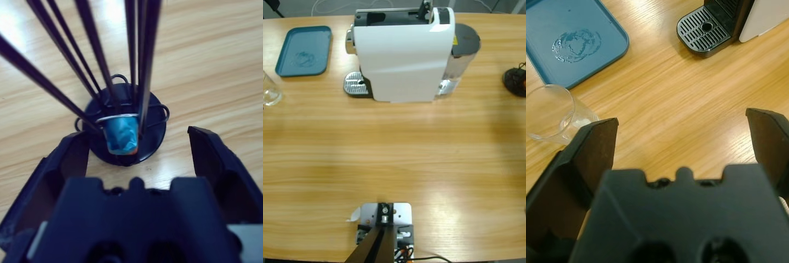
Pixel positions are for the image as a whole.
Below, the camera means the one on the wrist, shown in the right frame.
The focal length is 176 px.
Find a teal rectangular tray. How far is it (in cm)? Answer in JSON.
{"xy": [569, 28], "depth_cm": 34.1}
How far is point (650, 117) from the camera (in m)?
0.304
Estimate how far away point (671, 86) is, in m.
0.317
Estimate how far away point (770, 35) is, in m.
0.342
